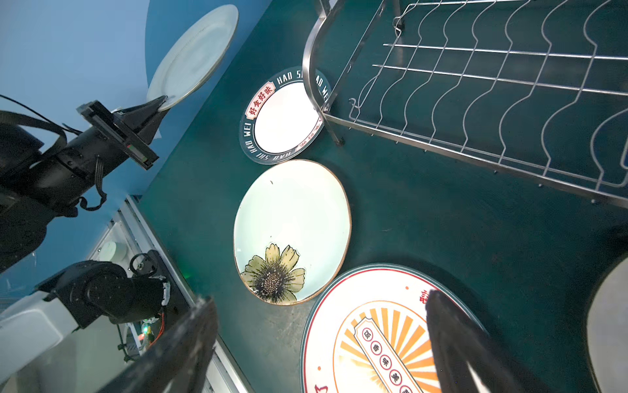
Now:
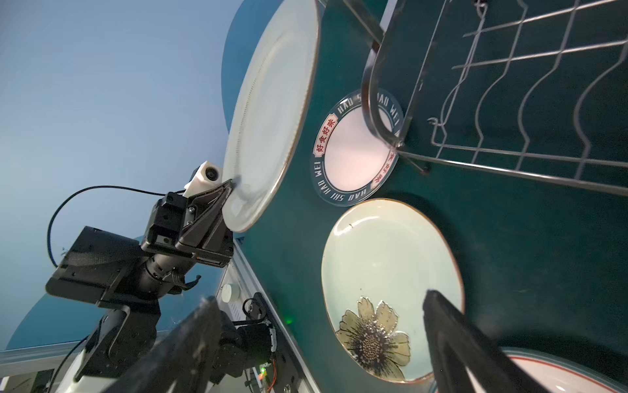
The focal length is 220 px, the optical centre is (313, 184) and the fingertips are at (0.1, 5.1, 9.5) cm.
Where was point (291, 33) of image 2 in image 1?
out of view
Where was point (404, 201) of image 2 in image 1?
[320, 162]
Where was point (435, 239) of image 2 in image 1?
[339, 195]
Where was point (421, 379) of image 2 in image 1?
[308, 298]
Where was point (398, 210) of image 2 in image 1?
[314, 170]
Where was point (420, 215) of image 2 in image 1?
[331, 174]
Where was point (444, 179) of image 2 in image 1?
[353, 151]
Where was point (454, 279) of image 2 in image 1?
[347, 225]
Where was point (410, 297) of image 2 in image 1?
[312, 240]
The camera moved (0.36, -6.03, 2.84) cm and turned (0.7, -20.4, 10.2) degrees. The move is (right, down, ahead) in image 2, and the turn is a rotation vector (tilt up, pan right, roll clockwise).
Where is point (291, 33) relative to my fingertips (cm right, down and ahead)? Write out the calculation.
In image 1: out of view, so can't triangulate
Depth by eye ~ 20.6 cm
Right of the camera ~ -2.1 cm
Down from the camera ~ -13.1 cm
From the fingertips = (right, down, depth) - fingertips = (-2.1, -13.1, 20.6) - (0.1, 5.1, 9.5) = (-2.2, -18.2, 11.1) cm
Would closing now pinch that exact spot? no
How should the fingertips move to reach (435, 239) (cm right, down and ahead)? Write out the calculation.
In image 1: (339, 195)
Lens distortion: small
With the camera's turn undone = (339, 195) rotated by (-0.7, 20.4, -10.2) degrees = (427, 186)
Shift in y = 186 - 239 = -53 px
Pixels from centre = 186 - 184 = 2 px
Depth = (focal length * move down - pixels from centre * move ahead) / shift = (220 * (-6.03) - 2 * 2.84) / (-53) = (-1326.6 - 5.68) / (-53) = -1332.28 / (-53) = 25.1 cm
Right of the camera ~ 13.9 cm
Down from the camera ~ 6.0 cm
From the fingertips = (right, down, depth) - fingertips = (13.9, 6.0, 25.1) - (0.1, 5.1, 9.5) = (13.8, 0.9, 15.6) cm
Would closing now pinch that exact spot? no
